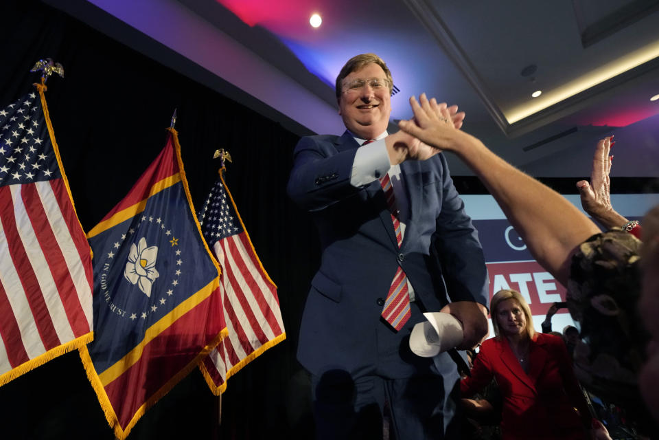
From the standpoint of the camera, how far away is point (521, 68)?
4.69m

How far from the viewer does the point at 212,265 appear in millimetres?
2766

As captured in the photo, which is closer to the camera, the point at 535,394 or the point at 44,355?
the point at 44,355

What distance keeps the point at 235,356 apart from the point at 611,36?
5763 mm

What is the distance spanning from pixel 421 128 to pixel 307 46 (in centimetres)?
386

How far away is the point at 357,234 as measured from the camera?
1011 mm

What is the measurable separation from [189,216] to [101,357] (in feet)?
3.83

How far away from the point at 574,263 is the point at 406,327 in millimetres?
466

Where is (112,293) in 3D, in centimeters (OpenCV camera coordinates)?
(-144, 49, 229)

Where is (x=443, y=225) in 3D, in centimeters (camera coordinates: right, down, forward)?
(37, 2, 113)

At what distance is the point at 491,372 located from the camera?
2.56 m

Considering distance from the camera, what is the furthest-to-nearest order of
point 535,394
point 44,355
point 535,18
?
point 535,18
point 535,394
point 44,355

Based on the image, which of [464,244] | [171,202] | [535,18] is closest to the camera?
[464,244]

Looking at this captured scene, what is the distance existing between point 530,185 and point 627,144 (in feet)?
24.9

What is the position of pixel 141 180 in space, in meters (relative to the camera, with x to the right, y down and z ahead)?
(-1.50, -0.31, 2.73)

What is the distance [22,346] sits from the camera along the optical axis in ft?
6.00

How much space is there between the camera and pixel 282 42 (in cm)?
405

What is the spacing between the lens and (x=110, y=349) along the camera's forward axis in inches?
85.4

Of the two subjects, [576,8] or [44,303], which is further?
[576,8]

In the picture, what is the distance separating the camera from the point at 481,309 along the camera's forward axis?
0.94m

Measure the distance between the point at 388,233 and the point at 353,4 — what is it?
3471mm

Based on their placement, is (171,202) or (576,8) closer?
(171,202)

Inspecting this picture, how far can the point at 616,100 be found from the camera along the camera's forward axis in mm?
5176
